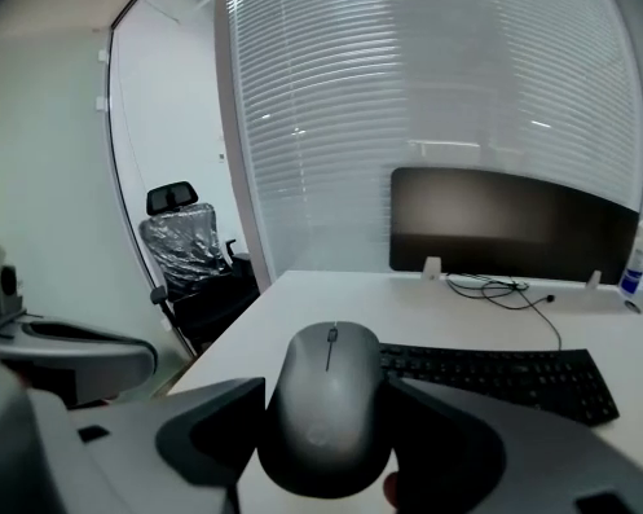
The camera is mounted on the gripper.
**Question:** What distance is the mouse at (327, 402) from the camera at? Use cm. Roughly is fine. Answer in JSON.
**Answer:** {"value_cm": 7}

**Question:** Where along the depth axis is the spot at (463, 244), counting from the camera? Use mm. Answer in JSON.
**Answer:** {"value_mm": 389}

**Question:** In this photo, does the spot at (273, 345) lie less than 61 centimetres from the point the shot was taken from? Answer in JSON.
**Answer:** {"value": true}

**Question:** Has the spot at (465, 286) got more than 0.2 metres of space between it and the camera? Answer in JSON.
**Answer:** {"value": true}

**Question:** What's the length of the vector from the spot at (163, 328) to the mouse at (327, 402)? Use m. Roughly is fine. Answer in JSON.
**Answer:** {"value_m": 1.48}

